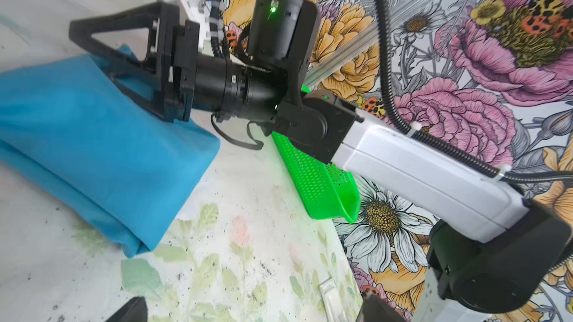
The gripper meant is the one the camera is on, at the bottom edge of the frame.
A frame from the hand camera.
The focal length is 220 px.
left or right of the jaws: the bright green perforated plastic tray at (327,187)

Right

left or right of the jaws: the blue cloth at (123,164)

Left

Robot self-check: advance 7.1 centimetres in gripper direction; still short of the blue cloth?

Yep

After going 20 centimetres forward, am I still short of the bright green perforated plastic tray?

Yep

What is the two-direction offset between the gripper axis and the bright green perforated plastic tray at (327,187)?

16.0 centimetres to the right and 14.9 centimetres down

